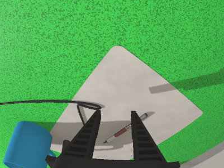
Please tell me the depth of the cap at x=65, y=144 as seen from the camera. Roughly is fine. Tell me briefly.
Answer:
The distance between the lens and the cap at x=65, y=144 is 27 centimetres.
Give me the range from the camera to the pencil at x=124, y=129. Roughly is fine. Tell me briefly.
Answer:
The pencil at x=124, y=129 is at a depth of 25 centimetres.
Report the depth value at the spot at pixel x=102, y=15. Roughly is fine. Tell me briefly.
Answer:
In camera coordinates, the spot at pixel x=102, y=15 has a depth of 13 centimetres.
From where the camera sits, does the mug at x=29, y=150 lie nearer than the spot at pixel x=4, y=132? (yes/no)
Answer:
Yes
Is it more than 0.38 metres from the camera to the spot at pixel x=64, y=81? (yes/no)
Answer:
No
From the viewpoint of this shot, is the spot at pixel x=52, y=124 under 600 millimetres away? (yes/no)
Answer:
Yes
